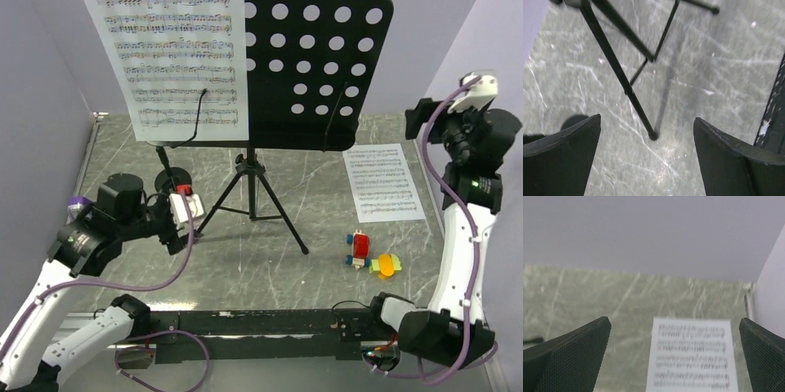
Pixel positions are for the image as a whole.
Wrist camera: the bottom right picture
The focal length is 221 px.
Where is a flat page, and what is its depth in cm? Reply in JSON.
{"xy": [690, 370], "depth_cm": 52.8}
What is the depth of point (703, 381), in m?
0.516
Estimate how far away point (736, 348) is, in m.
0.567
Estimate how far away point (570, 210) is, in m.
0.551
